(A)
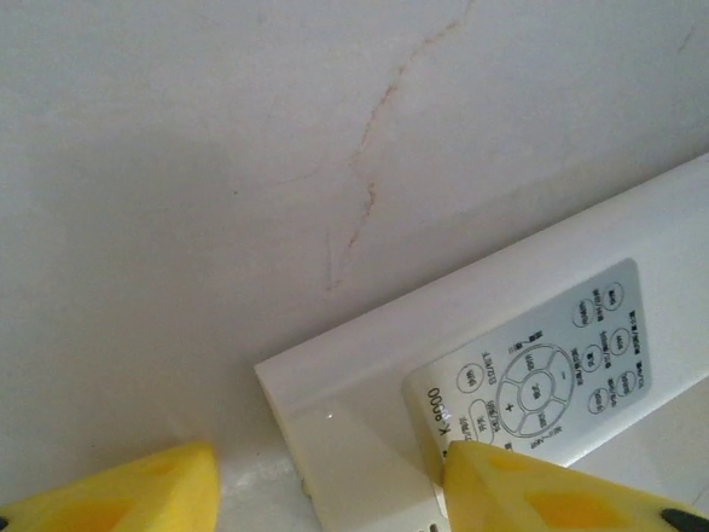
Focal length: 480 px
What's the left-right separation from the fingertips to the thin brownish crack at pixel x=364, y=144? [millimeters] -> Right 6mm
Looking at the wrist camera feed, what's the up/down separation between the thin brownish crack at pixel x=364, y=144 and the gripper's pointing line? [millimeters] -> Up 57mm
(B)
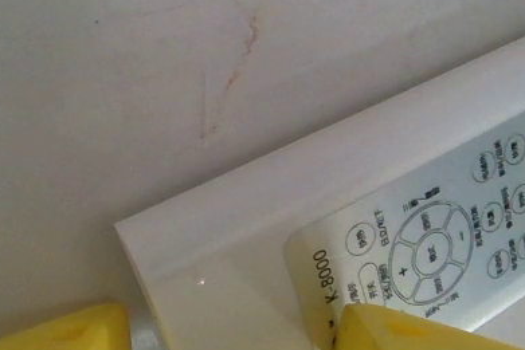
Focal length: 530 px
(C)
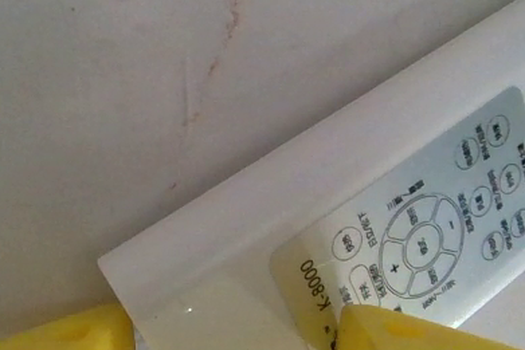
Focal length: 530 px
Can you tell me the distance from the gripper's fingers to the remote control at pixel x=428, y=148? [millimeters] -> 47mm
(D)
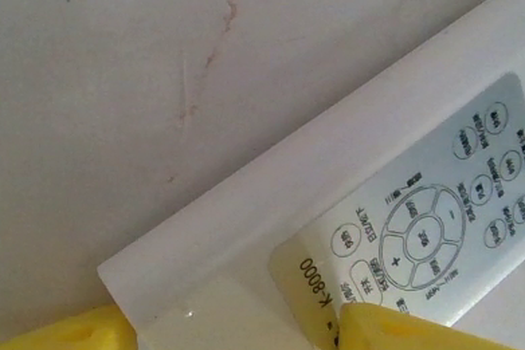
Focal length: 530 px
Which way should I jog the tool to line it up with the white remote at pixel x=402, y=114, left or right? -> Right
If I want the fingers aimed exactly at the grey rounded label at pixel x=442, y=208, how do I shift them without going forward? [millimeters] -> Right 38mm; up 17mm
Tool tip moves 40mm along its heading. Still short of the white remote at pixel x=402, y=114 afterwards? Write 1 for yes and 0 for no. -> 0
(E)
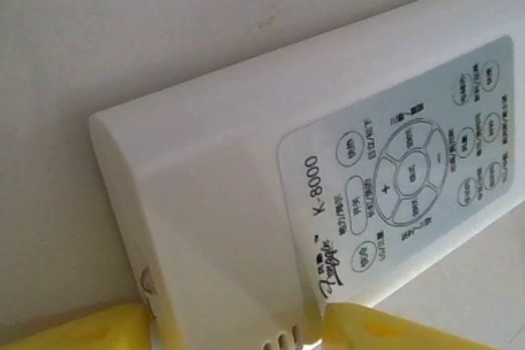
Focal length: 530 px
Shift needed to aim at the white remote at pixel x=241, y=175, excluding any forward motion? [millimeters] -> Right 0mm; up 33mm
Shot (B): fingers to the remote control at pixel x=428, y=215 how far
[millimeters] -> 40mm
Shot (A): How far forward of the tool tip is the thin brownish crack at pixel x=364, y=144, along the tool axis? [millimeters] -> 27mm
